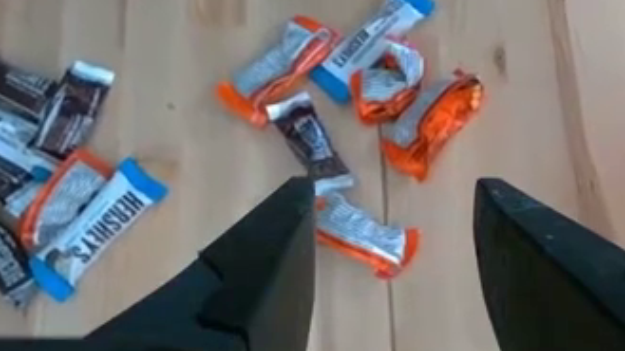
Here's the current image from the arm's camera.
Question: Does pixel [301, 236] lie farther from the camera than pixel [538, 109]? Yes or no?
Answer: No

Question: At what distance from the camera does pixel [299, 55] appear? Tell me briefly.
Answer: Measured from the camera, pixel [299, 55] is 400 millimetres away.

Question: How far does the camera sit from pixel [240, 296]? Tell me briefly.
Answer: The distance between the lens and pixel [240, 296] is 68 millimetres.

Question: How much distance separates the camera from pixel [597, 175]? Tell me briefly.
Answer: Relative to the camera, pixel [597, 175] sits at a depth of 378 millimetres.

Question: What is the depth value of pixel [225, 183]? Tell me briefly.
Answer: Seen from the camera, pixel [225, 183] lies at a depth of 407 millimetres.

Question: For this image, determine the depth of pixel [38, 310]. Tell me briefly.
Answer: In camera coordinates, pixel [38, 310] has a depth of 407 millimetres.

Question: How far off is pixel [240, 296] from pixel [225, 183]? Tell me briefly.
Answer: The vector from pixel [225, 183] to pixel [240, 296] has a length of 342 millimetres.

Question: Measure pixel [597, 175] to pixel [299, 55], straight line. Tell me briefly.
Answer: The 3D distance between pixel [597, 175] and pixel [299, 55] comes to 204 millimetres.

